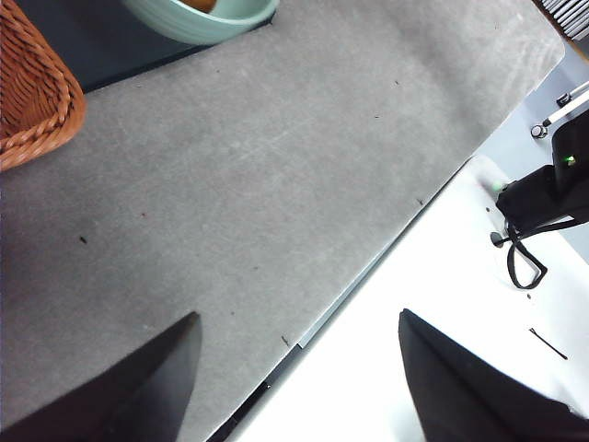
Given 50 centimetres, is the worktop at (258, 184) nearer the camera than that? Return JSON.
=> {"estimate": true}
